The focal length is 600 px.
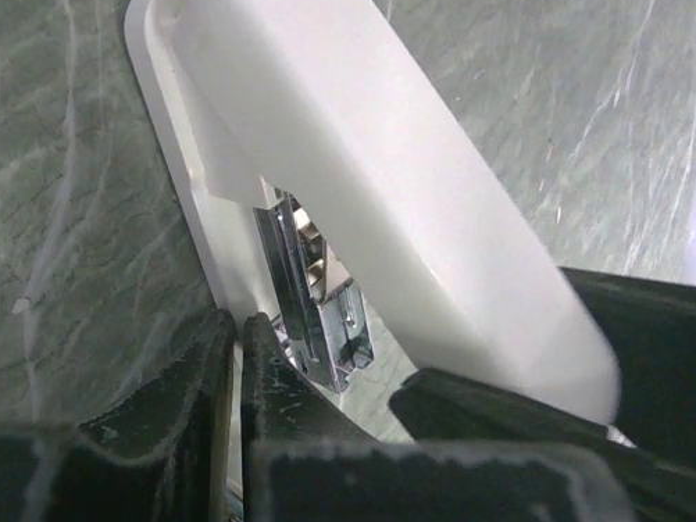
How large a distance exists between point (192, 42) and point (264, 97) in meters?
0.017

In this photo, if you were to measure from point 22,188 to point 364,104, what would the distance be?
64 mm

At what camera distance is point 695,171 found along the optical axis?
0.508 m

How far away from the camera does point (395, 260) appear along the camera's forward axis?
9.7 cm

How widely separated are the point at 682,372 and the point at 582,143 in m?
0.220

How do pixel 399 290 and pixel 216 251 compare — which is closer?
pixel 399 290

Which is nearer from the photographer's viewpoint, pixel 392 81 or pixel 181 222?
pixel 392 81

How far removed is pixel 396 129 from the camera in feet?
0.319

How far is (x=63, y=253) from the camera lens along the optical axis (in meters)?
0.113

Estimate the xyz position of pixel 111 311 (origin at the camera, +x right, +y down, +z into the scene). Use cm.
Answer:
(-5.2, 1.1, 12.6)

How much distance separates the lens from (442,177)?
0.100 m

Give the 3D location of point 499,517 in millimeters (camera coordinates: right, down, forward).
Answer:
(8, 13, 33)

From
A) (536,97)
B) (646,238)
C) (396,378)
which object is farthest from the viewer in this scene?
(646,238)

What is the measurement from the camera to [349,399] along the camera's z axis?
8.14 inches

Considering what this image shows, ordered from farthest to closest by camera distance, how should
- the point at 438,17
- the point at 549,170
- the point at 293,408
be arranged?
the point at 549,170, the point at 438,17, the point at 293,408

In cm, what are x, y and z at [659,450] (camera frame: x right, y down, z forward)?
(6.0, 3.7, 12.6)

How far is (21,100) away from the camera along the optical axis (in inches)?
3.92

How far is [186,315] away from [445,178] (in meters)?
0.074

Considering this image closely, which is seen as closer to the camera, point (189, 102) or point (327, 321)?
point (189, 102)

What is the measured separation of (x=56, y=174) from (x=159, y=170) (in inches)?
0.92

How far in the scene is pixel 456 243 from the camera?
0.323 ft

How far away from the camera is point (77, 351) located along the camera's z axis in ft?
0.399

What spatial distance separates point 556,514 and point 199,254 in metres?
0.115
